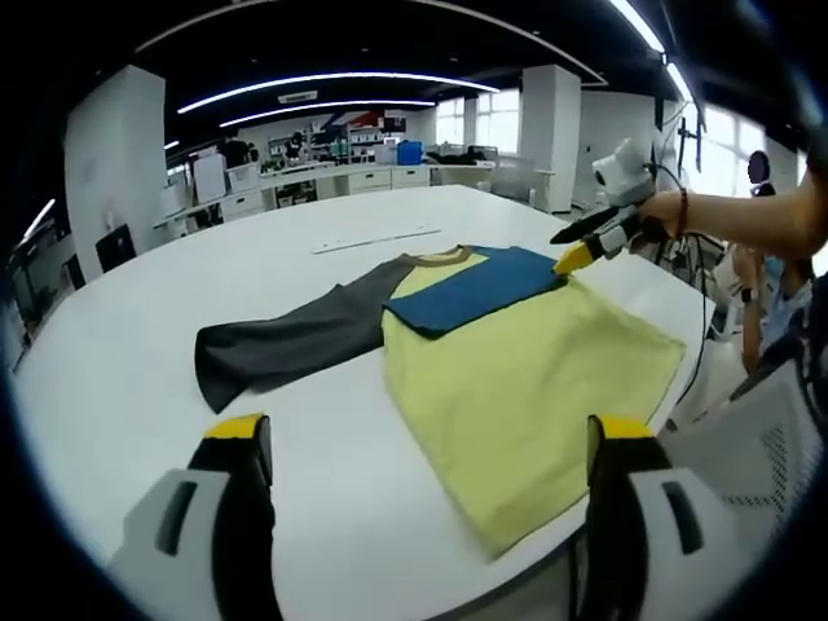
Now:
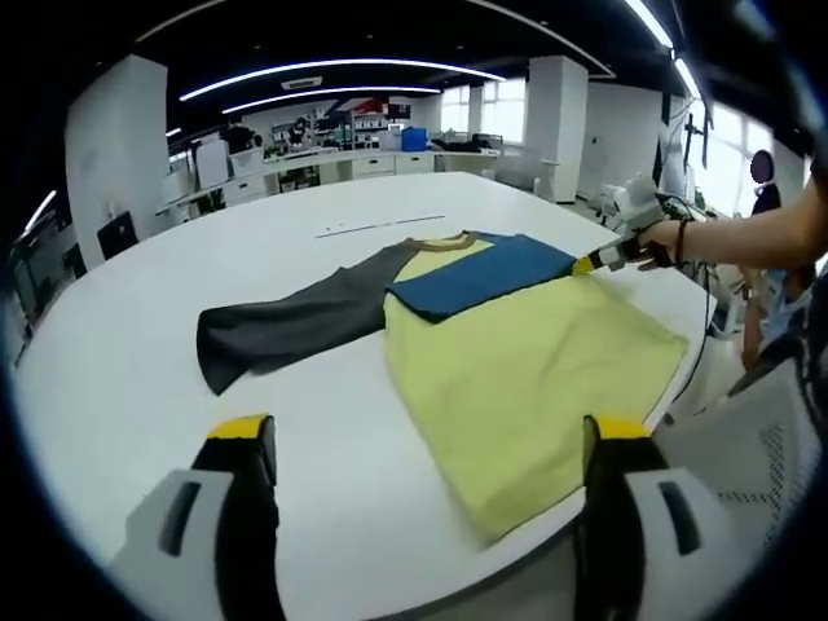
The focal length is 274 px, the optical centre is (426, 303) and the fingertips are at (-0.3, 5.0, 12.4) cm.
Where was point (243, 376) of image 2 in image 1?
[242, 394]
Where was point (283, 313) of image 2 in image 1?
[281, 332]
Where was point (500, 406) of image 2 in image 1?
[500, 420]
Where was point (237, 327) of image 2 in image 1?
[235, 346]
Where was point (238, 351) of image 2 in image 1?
[236, 369]
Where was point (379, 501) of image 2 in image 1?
[382, 515]
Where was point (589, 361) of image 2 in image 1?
[588, 371]
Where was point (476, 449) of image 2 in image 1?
[479, 462]
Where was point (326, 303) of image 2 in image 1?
[323, 321]
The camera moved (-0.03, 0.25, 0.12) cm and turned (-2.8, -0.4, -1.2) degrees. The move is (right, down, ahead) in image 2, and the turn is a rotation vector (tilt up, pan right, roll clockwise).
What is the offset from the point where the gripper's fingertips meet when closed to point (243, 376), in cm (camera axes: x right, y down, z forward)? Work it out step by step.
In image 1: (242, 394)
Lens distortion: too large to triangulate
Depth ~ 22.3 cm
Right of the camera ~ -18.5 cm
Down from the camera ~ 7.3 cm
Offset = (right, down, depth) - fingertips = (-18.5, 7.3, 22.3) - (-0.3, 5.0, 12.4) = (-18.2, 2.3, 9.9) cm
Between the fingers? no
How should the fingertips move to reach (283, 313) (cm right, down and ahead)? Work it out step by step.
In image 1: (281, 332)
Lens distortion: small
With the camera's turn undone = (281, 332) rotated by (2.8, 0.4, 1.2) degrees = (284, 315)
Disparity in y = 315 - 313 = 2 px, too small to triangulate
Depth ~ 29.1 cm
Right of the camera ~ -16.8 cm
Down from the camera ~ 1.2 cm
Offset = (right, down, depth) - fingertips = (-16.8, 1.2, 29.1) - (-0.3, 5.0, 12.4) = (-16.5, -3.8, 16.7) cm
Between the fingers? no
